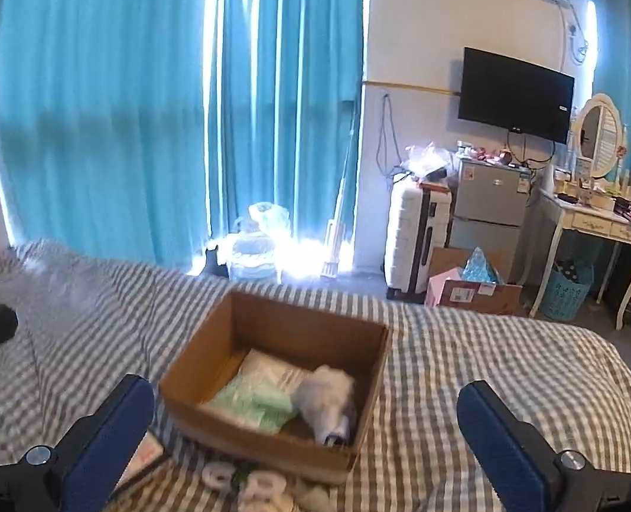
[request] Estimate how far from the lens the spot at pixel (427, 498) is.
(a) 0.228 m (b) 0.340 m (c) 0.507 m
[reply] (b) 0.340 m
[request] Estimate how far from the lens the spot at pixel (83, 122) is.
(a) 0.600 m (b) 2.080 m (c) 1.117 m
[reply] (c) 1.117 m
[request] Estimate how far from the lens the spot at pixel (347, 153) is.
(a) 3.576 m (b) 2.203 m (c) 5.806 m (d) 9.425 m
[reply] (b) 2.203 m
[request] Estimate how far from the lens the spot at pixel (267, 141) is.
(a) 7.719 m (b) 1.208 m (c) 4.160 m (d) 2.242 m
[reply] (d) 2.242 m
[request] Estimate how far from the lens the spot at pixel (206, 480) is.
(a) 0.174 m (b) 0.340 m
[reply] (b) 0.340 m
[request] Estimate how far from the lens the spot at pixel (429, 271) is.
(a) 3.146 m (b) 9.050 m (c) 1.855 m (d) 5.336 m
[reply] (c) 1.855 m
